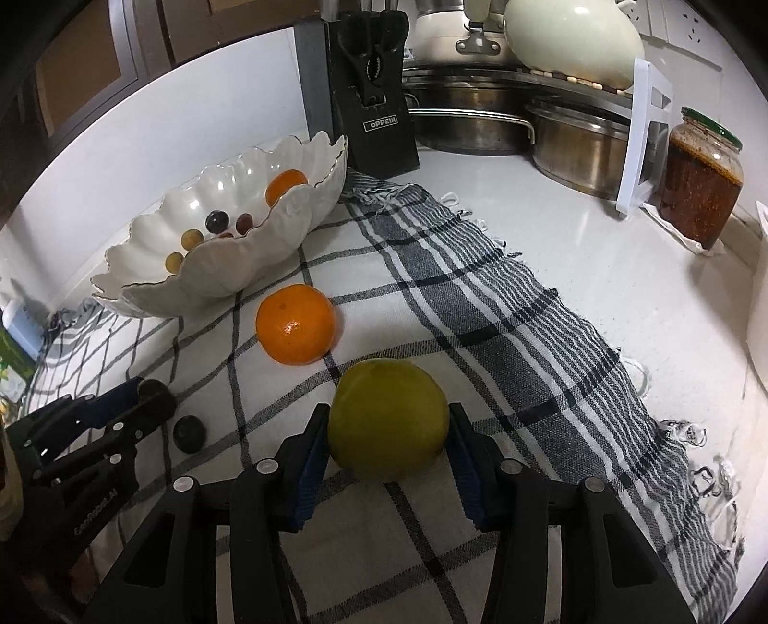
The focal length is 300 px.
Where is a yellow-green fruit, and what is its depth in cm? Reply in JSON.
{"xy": [388, 421], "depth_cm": 9.1}
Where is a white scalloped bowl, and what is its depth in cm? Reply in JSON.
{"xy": [276, 237], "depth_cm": 17.2}
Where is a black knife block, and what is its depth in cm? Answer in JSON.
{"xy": [377, 124], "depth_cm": 26.7}
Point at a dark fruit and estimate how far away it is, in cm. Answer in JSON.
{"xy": [187, 430], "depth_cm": 12.9}
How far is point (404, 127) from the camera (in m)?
0.28
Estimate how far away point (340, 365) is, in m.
0.16
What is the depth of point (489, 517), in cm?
6.1
